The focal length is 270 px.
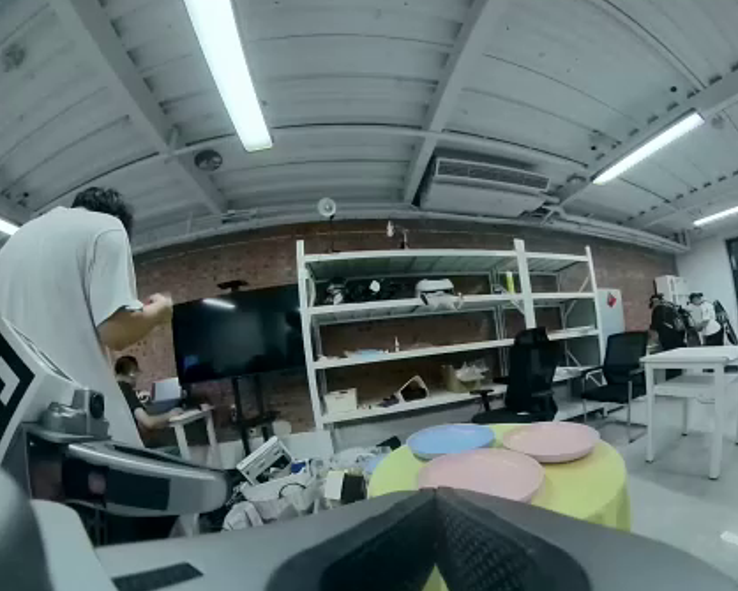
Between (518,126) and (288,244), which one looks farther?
(288,244)

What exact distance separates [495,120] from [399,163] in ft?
3.210

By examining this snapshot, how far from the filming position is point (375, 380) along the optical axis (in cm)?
260.6

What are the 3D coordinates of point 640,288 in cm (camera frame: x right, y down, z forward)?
(446.7, -40.8, 311.2)

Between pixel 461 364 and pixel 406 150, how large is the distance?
2236 mm

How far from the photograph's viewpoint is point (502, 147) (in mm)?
2154

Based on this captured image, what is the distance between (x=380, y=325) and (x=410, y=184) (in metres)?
1.471

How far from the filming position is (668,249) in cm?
320.5

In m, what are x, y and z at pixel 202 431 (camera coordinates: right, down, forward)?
(-1.727, 1.222, 2.336)

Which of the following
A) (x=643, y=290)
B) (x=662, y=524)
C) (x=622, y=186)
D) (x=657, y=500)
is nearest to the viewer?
(x=662, y=524)

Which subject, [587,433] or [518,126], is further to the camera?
[518,126]

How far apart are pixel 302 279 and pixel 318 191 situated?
1.336 meters

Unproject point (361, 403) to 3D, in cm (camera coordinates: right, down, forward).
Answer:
(-11.0, 105.4, 253.3)

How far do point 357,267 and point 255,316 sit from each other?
0.979 metres

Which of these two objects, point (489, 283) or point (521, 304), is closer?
point (521, 304)

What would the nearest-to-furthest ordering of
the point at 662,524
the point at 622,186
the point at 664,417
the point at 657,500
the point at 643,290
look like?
the point at 662,524, the point at 657,500, the point at 664,417, the point at 622,186, the point at 643,290

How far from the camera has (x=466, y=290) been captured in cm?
288.1

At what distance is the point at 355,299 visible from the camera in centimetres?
221.5

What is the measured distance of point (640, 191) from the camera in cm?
245.9

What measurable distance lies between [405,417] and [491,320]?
1478mm

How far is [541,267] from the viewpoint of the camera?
278.6cm

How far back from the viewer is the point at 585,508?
0.230 metres

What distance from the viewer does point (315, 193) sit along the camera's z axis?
3065mm
